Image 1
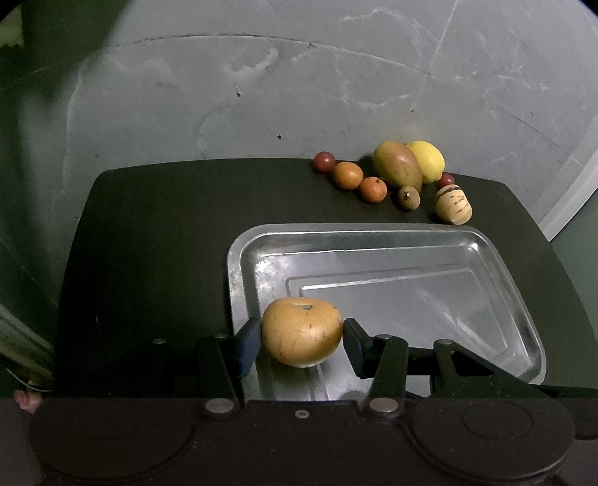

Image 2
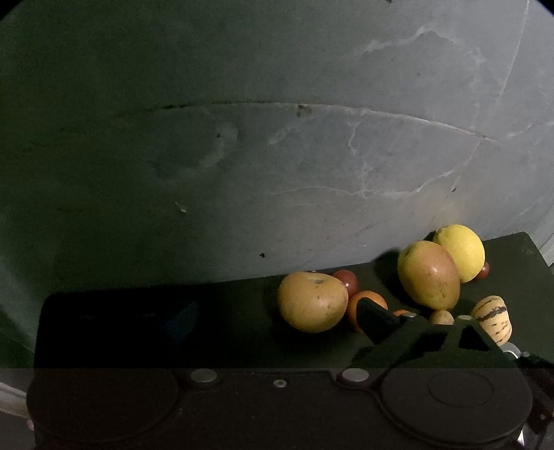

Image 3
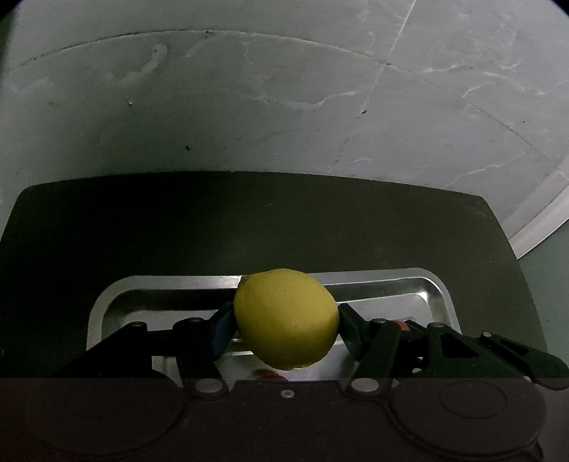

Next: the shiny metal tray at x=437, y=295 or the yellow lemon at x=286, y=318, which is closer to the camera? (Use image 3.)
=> The yellow lemon
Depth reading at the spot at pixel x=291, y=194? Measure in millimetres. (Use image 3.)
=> 264 millimetres
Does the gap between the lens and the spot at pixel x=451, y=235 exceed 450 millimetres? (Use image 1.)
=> No
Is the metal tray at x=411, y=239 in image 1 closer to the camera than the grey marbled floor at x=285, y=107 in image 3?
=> No
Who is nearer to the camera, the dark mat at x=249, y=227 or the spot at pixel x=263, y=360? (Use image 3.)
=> The spot at pixel x=263, y=360
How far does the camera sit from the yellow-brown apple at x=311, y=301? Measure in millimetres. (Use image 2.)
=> 160 millimetres
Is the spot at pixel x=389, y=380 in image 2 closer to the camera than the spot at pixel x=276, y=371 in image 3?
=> Yes
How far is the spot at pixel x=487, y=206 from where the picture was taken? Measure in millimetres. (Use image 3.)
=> 378 millimetres
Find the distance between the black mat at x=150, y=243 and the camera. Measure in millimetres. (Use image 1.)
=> 210 millimetres
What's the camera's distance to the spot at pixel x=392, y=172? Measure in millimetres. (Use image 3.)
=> 312 millimetres
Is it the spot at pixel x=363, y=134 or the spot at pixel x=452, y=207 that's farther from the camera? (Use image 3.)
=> The spot at pixel x=452, y=207
